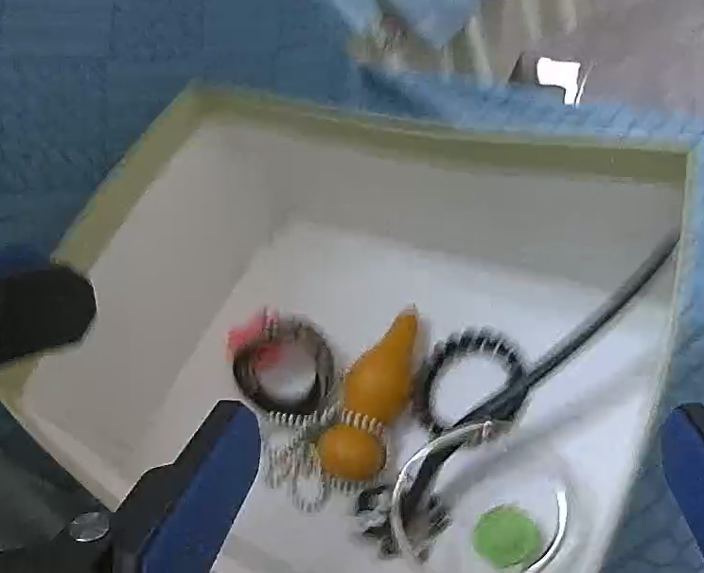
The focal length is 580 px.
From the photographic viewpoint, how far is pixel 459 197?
0.776 feet

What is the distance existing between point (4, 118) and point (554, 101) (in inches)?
12.48

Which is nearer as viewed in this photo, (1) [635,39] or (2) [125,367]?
(2) [125,367]

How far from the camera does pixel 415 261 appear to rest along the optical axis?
306 millimetres

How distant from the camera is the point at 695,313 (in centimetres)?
23.5

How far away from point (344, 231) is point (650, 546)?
0.23 m

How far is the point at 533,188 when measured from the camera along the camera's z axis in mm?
206

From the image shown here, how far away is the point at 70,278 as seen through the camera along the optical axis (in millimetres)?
120

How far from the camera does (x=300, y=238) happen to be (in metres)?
0.35

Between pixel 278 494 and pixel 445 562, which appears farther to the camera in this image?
pixel 278 494

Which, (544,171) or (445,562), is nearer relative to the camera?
(544,171)

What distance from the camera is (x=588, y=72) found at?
931mm

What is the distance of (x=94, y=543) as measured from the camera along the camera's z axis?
0.242 feet

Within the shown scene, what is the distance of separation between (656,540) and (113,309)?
0.870ft

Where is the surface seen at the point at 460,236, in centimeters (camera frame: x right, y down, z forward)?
(5.0, -2.3, 26.7)

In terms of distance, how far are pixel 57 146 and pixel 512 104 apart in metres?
0.27

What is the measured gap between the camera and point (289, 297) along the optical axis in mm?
325

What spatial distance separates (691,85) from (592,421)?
87.3cm

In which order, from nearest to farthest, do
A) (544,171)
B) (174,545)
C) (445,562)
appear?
1. (174,545)
2. (544,171)
3. (445,562)

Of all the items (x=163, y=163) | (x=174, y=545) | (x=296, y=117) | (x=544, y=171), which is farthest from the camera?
(x=163, y=163)

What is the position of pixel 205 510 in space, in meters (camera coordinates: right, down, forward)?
(-0.026, 0.038, 0.092)

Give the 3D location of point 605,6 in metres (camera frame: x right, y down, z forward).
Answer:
(0.511, -0.586, 1.023)

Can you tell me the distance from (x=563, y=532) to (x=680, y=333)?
0.345 ft
